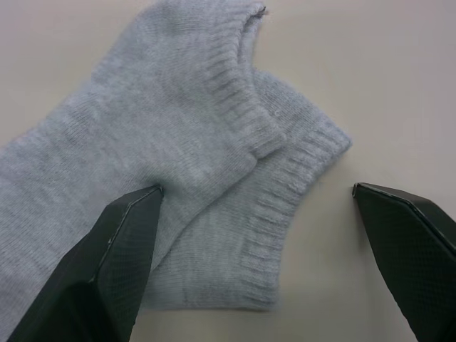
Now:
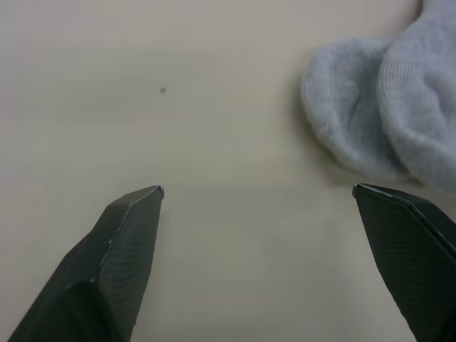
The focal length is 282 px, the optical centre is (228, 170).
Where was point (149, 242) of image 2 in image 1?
on the gripper
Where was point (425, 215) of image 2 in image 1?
on the gripper
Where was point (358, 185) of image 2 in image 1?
on the gripper
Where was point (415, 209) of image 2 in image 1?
on the gripper
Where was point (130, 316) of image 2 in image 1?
on the gripper
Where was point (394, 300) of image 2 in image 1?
on the gripper
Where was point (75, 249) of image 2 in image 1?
on the gripper
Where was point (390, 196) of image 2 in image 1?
on the gripper
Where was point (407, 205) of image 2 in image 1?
on the gripper
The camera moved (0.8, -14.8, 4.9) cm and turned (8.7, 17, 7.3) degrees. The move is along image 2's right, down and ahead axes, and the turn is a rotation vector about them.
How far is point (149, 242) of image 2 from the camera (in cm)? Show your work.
Match in image 1: it moves with the camera, so can't triangulate
Estimated depth ~ 8.6 cm
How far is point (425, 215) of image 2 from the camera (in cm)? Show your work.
Match in image 1: it moves with the camera, so can't triangulate
Estimated depth ~ 6.7 cm
